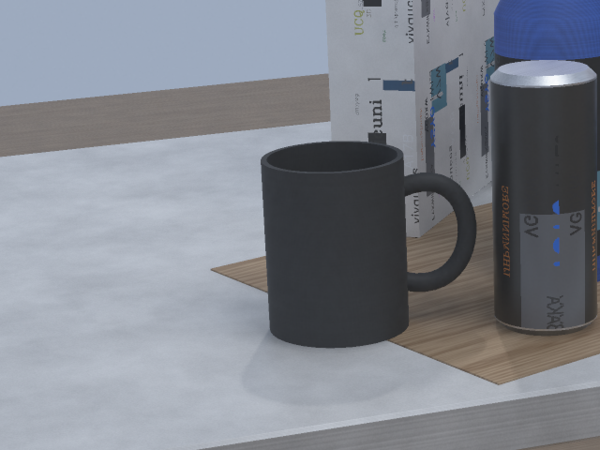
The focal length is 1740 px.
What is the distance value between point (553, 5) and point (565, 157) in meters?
0.110

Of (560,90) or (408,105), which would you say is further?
(408,105)

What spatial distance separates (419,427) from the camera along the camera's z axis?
0.799 meters

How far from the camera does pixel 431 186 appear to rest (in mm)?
894

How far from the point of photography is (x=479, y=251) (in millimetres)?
1039

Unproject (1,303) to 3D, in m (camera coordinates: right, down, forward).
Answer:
(-0.169, 0.044, 0.987)

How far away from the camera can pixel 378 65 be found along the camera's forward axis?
3.456 ft

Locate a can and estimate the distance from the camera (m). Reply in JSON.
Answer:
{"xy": [545, 196], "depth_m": 0.863}

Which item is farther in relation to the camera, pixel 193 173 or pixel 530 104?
pixel 193 173

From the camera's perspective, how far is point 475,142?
116.5 centimetres

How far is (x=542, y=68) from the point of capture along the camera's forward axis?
2.854 feet

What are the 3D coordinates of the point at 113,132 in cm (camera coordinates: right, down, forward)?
(-52.6, -26.1, 492.6)

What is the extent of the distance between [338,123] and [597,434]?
317mm

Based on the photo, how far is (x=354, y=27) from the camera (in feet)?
3.455

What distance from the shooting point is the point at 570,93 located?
0.851 meters

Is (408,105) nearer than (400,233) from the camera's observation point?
No

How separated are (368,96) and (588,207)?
225 mm

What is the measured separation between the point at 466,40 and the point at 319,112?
3931 mm
